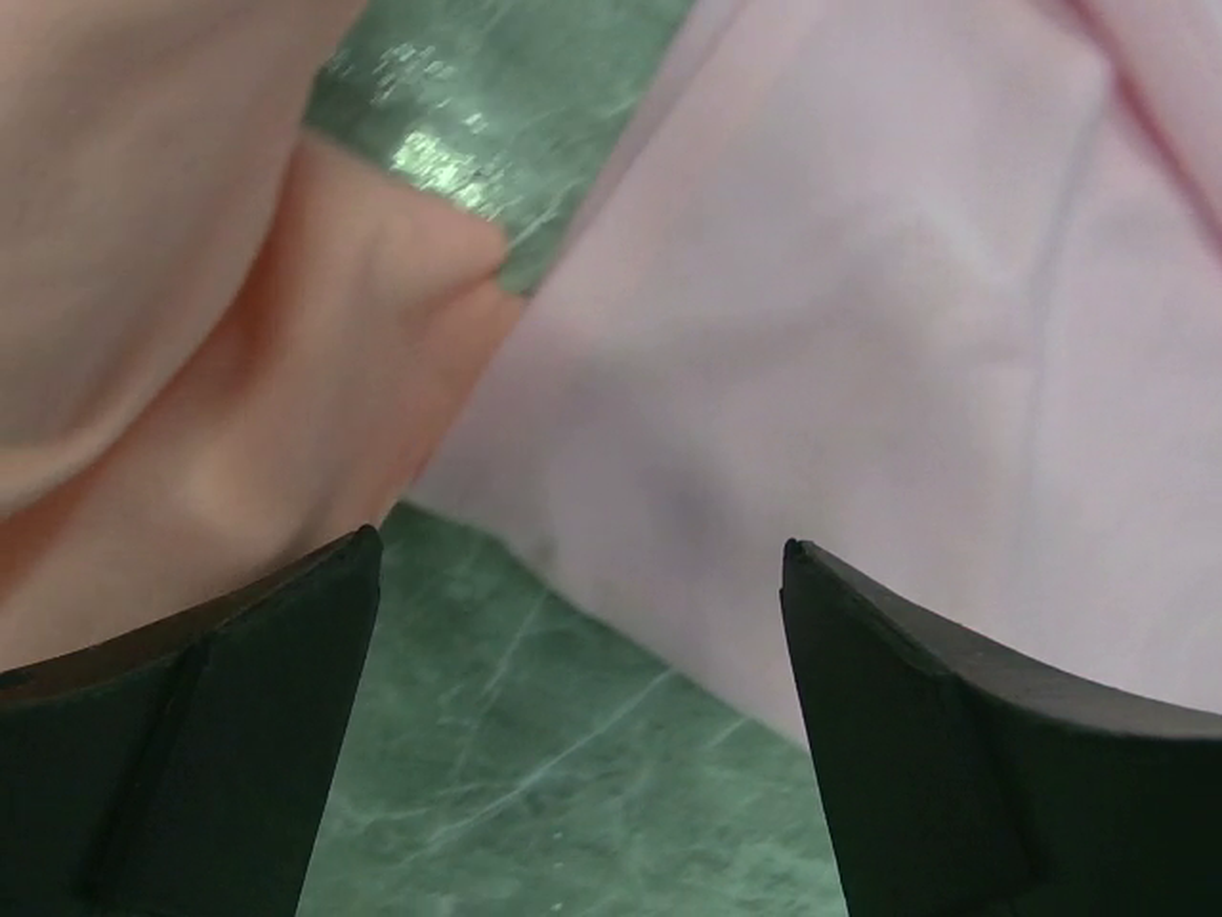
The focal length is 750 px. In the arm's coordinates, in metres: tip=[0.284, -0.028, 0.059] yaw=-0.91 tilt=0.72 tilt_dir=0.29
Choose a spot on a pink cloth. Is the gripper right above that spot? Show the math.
Pink cloth: at (252, 325)
Spot straight below the gripper: (531, 493)
Error right in the image ≈ -0.060 m
Error up in the image ≈ 0.044 m
Image right, in the arm's axes = (cos(yaw), sin(yaw)) = (cos(-0.91), sin(-0.91)) = (0.614, -0.790)
Image up, in the arm's axes = (-sin(yaw), cos(yaw)) = (0.790, 0.614)
Move = error right * image right + error up * image up = -0.060 * (0.614, -0.790) + 0.044 * (0.790, 0.614) = (-0.002, 0.074) m
New position = tip + move = (0.284, -0.028) + (-0.002, 0.074) = (0.282, 0.046) m
Distance to move = sqrt((-0.002)^2 + 0.074^2) = 0.074 m
Lined up (within 0.02 m)? 0.074 >= 0.02, so no
